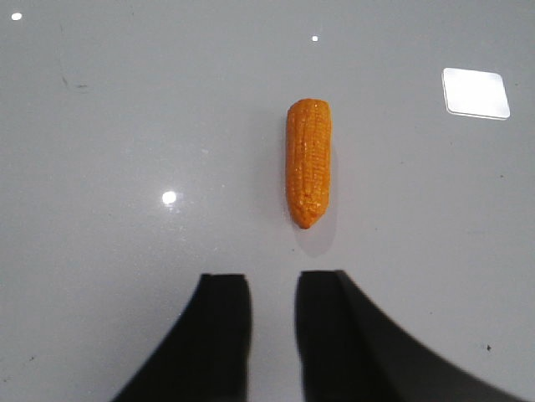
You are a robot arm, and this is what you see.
How far back from the lens is the corn seen at <308, 163> (metres)? Answer: 0.363 m
The corn seen at <308, 163> — how wide is it in reality (metres)? Answer: 0.041 m
